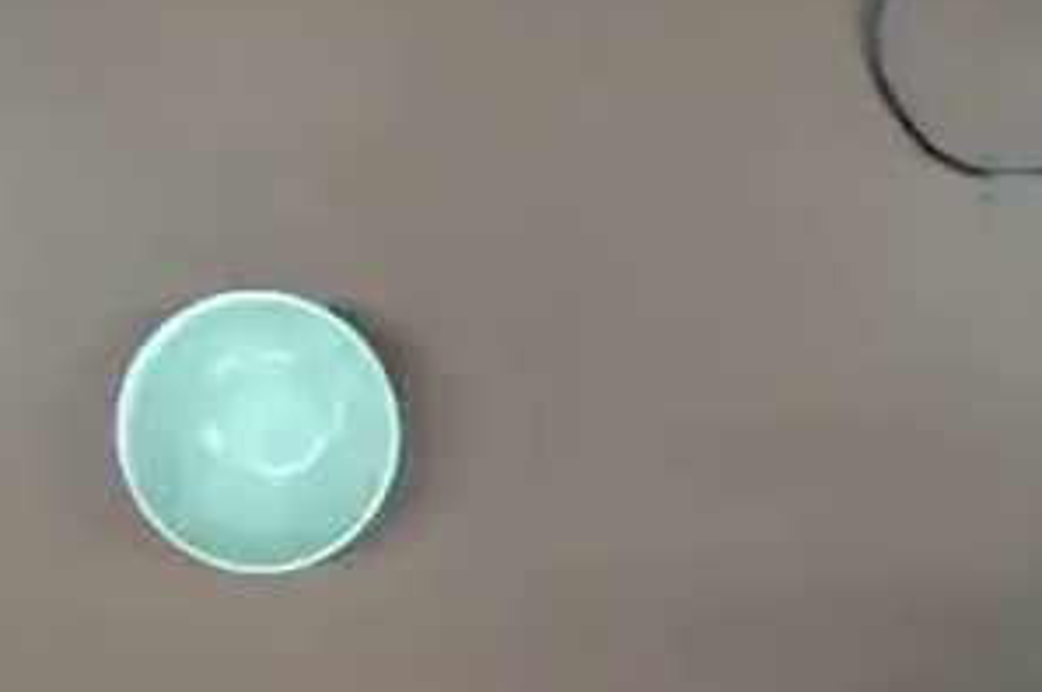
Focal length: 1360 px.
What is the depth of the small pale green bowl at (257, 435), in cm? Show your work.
Actual span: about 12.5 cm
Edge pixels: (258, 291), (258, 574)
Span in the image = 574 - 291 = 283 px
Distance from the camera = focal length * actual span / span in the image = 1360 * 12.5 / 283 = 60.1 cm
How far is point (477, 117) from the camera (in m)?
0.61
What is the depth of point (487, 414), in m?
0.63
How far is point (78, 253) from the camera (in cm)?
62.7
